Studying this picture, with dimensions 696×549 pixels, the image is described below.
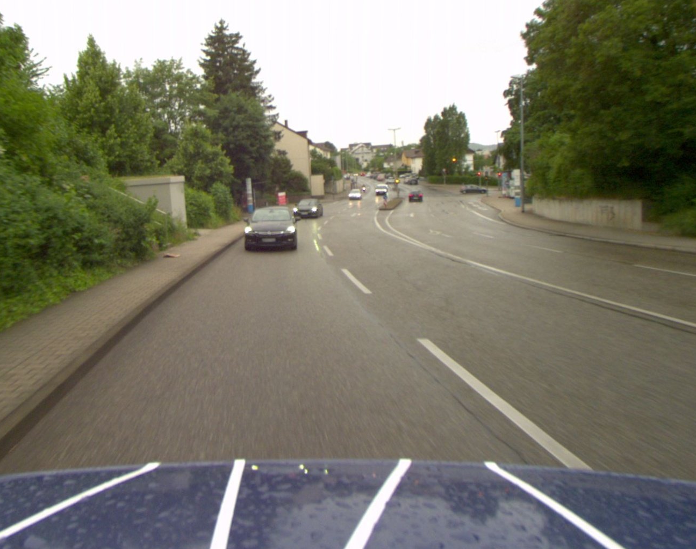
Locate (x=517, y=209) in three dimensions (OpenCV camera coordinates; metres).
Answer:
(13.97, -6.01, 47.06)

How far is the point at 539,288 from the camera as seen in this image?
34.0 feet

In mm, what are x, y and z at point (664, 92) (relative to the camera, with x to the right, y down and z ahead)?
(9472, -5810, 17289)

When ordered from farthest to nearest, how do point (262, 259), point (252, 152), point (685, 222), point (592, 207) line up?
point (252, 152), point (592, 207), point (685, 222), point (262, 259)

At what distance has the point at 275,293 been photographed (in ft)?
30.5

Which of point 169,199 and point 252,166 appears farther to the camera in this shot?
point 252,166

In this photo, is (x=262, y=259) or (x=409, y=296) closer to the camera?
(x=409, y=296)

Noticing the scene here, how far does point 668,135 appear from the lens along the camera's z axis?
730 inches

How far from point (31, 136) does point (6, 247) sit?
124 inches

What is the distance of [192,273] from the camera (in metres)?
10.7

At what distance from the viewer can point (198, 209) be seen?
25.7 m

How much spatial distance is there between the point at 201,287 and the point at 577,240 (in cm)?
1726

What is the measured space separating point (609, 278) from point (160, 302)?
30.5 feet

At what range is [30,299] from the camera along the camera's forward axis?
655 cm

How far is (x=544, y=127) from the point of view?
62321 millimetres

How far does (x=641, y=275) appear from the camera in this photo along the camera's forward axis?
1244 centimetres

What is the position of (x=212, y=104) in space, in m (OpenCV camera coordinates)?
(-13.10, -16.06, 43.45)

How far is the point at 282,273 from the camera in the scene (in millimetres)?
12085

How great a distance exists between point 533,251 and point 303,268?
810cm

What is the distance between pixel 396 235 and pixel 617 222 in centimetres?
913

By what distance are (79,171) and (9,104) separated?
437 centimetres

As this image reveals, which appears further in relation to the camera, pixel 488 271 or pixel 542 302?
pixel 488 271

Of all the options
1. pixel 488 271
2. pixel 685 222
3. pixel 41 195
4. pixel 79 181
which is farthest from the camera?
pixel 685 222
